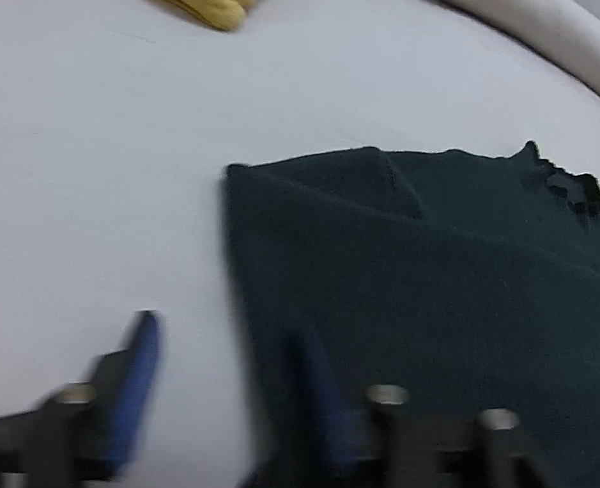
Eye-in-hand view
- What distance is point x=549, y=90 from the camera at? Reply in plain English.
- 416 millimetres.
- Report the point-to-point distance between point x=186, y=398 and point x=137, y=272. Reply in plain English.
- Roughly 46 millimetres.
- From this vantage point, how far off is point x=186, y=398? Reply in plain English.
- About 109 millimetres from the camera.
